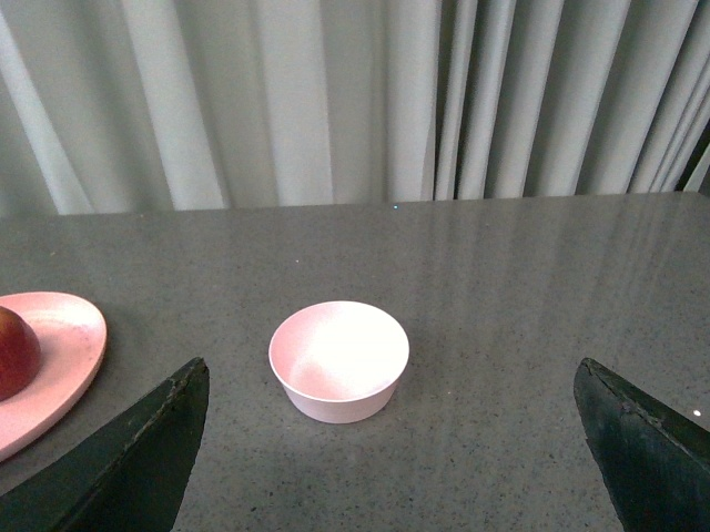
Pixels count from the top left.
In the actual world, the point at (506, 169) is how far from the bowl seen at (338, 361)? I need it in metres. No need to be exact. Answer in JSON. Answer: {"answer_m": 0.45}
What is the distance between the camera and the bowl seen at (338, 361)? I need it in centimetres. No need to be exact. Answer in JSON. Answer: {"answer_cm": 43}
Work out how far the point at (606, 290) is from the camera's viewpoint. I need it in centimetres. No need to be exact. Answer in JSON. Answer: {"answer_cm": 52}
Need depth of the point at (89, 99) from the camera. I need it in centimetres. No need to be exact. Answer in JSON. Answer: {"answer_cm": 62}
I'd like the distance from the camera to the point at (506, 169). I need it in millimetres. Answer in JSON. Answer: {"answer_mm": 700}
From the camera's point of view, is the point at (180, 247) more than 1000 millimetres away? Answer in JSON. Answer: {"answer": false}
